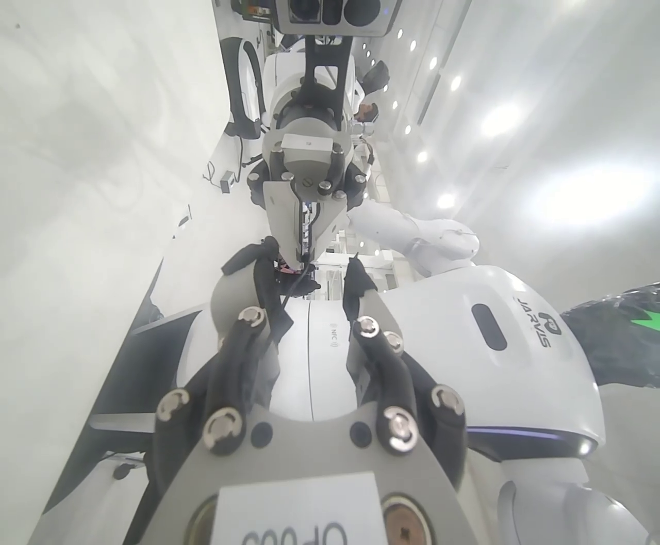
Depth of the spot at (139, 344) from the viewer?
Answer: 0.55 meters
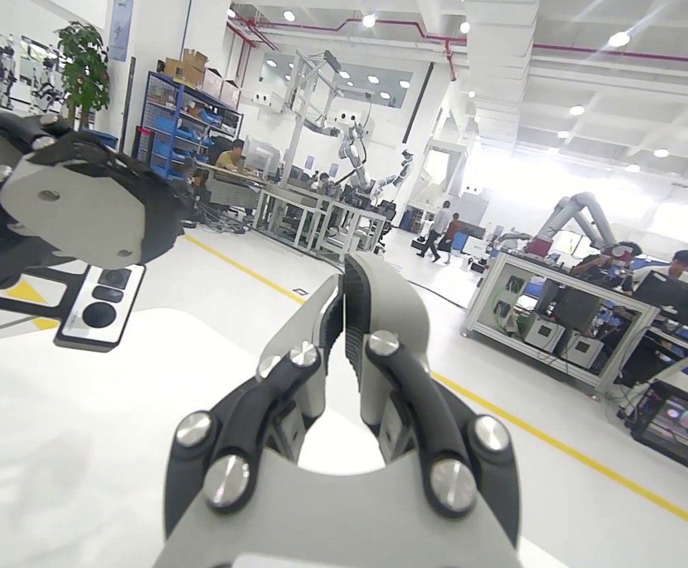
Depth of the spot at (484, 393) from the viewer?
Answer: 2.08 meters
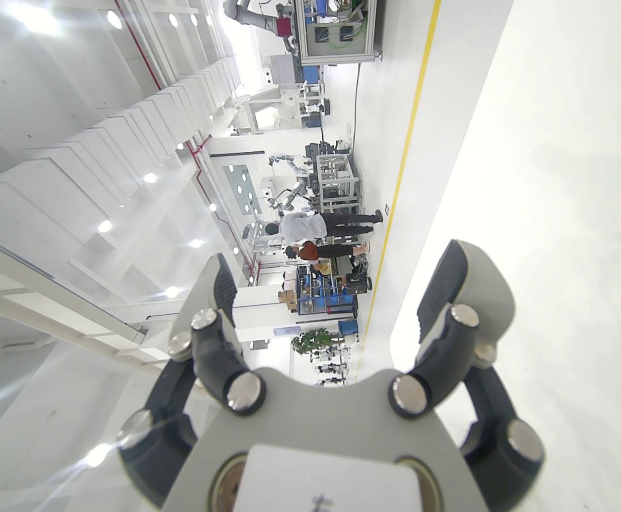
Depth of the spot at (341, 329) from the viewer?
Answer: 5.80 meters
